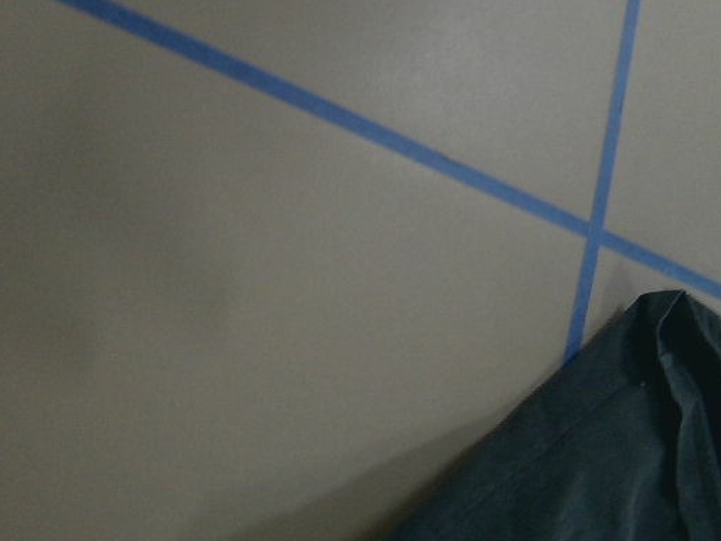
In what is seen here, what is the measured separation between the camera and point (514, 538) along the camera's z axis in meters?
0.292

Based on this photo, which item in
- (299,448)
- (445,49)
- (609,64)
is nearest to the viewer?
(299,448)

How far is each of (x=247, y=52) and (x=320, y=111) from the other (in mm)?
39

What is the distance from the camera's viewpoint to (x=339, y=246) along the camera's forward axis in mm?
286

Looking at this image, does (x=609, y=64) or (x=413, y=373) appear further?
(x=609, y=64)

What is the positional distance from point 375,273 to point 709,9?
11.71 inches

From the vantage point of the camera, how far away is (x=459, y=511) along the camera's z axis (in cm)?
28.8

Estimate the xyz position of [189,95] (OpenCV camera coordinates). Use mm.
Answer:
(-70, -72, 270)

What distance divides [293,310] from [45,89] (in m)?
0.128

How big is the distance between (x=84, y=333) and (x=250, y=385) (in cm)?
6.6

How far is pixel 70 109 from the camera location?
0.252m

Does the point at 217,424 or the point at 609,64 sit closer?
the point at 217,424

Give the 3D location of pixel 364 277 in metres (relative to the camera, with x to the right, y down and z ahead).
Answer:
(0.002, 0.003, 0.289)

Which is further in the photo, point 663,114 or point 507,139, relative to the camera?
point 663,114

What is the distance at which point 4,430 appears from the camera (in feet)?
0.762

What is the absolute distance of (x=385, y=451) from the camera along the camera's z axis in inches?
11.20

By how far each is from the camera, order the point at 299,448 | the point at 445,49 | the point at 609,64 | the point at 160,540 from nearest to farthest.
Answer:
the point at 160,540 → the point at 299,448 → the point at 445,49 → the point at 609,64

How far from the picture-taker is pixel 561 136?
346 millimetres

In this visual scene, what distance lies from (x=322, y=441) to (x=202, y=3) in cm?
19.1

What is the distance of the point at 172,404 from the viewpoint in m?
0.254

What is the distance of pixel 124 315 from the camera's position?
0.251 metres

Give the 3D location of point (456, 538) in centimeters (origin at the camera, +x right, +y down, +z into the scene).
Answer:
(4.2, 11.9, 28.4)

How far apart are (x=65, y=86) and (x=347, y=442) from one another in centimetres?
18.2
